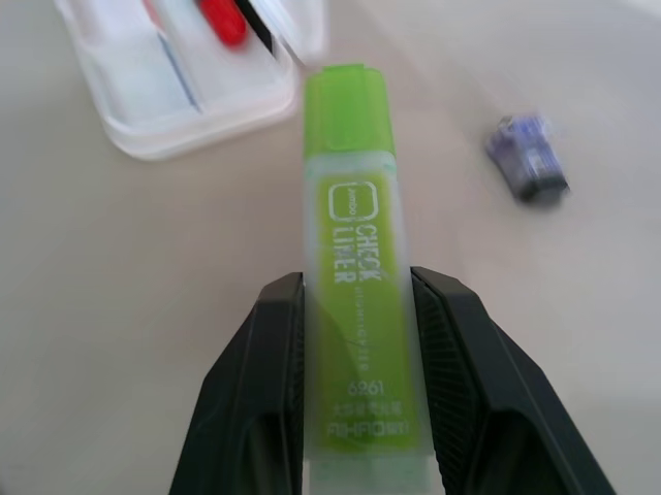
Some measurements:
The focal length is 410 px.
Question: Work out how far the point at (326, 151) is from the camera's viewpoint. (Unit: centimeters) Answer in JSON.
Answer: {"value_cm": 10}

Question: How far is the point at (171, 126) located from the point at (315, 262) (centimeters)? Answer in JSON.
Answer: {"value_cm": 14}

Question: What's the distance to the point at (315, 262) from the camera position (centimeters)? Answer in JSON.
Answer: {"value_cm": 9}

Question: Distance of the point at (533, 199) from the lens (centimeters)? Answer in JSON.
Answer: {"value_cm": 17}

